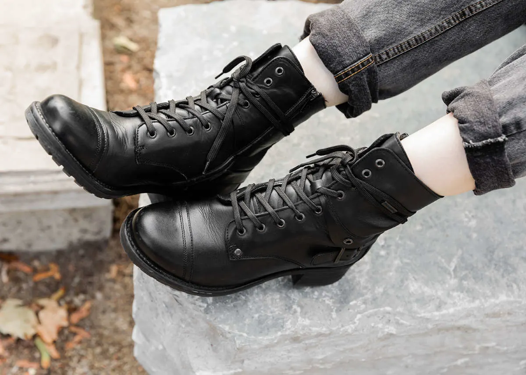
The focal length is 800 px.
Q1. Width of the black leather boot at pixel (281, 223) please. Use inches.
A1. Approximately 4.7 inches.

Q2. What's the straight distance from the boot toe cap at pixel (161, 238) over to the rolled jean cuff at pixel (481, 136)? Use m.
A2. Approximately 0.356 meters.

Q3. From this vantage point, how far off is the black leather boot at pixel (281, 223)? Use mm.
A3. Approximately 900 millimeters.

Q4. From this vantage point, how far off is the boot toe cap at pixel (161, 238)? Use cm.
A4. Approximately 88.4 centimeters.

